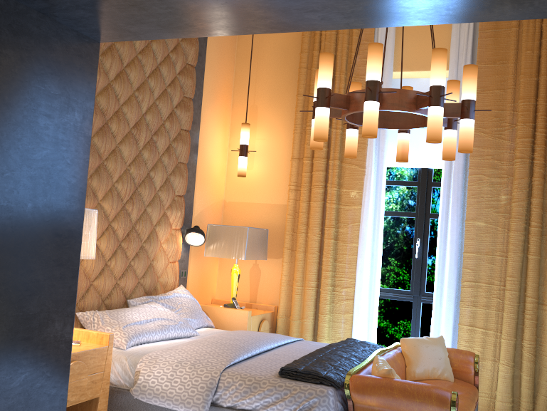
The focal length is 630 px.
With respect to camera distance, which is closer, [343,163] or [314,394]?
[314,394]

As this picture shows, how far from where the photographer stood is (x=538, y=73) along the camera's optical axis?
5.31 meters

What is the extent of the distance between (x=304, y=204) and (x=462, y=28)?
214 centimetres

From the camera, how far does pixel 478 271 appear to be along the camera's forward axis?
5393 millimetres

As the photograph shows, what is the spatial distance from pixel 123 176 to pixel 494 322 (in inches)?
129

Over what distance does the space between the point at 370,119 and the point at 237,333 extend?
2.04 m

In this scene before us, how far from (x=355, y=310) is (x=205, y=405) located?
2.41 metres

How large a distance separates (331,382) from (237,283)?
8.01ft

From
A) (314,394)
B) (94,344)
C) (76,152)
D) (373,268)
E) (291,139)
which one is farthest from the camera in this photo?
(291,139)

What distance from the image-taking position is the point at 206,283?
629 centimetres

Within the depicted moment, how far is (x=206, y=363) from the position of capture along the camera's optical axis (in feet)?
12.7

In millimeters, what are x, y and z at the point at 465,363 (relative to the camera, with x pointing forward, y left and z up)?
(4650, -1427, -1173)

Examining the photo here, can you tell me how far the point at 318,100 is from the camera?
12.5 ft

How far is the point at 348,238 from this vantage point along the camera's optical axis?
5849 millimetres

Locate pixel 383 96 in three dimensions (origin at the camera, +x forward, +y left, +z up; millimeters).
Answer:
(3725, -649, 644)

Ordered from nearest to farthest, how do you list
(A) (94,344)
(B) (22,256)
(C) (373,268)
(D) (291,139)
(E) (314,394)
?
(B) (22,256) < (E) (314,394) < (A) (94,344) < (C) (373,268) < (D) (291,139)

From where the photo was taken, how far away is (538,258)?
16.9ft

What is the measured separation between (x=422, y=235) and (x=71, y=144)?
4095 millimetres

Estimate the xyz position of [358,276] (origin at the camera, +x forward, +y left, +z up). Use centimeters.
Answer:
(577, -78, -65)

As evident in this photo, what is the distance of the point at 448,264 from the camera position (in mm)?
5470

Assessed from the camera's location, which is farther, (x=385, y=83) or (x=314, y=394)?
(x=385, y=83)

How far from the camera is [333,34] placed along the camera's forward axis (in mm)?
6016

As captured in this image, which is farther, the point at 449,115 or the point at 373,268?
the point at 373,268
